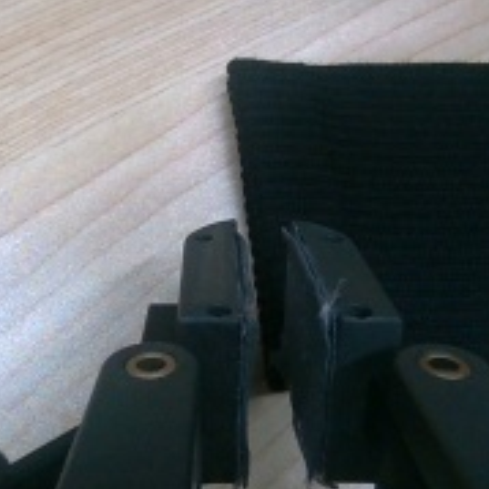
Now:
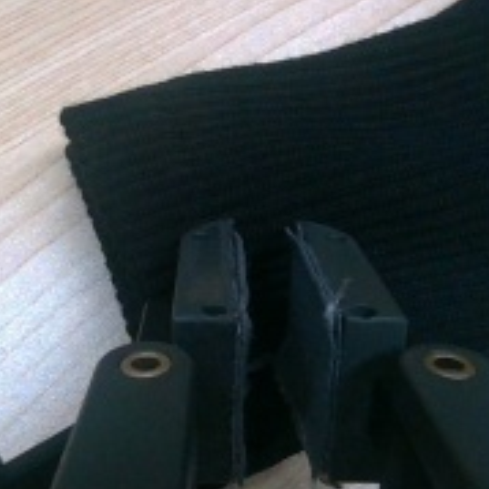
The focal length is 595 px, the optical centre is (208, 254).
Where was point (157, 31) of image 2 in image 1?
out of view
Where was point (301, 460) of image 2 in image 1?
hidden
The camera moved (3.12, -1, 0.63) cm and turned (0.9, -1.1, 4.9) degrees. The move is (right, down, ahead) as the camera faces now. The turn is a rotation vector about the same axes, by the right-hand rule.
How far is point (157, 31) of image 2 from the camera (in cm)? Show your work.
In image 1: out of view, so can't triangulate
Depth by eye ≈ 15.1 cm
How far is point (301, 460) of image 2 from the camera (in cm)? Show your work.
In image 1: hidden, so can't triangulate
Depth by eye ≈ 10.3 cm
